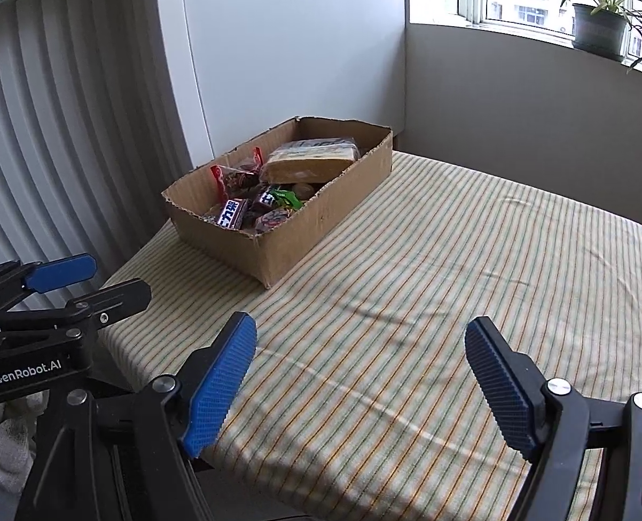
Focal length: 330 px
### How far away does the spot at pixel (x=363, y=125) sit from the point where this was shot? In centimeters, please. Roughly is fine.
41 centimeters

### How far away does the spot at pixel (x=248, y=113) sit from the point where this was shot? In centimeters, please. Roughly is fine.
44 centimeters

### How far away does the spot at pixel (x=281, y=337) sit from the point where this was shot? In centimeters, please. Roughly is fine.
25 centimeters

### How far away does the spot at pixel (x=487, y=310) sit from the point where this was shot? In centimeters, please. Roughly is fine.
25 centimeters

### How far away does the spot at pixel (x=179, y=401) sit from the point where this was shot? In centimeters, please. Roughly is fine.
7 centimeters

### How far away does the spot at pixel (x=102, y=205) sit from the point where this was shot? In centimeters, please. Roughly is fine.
43 centimeters

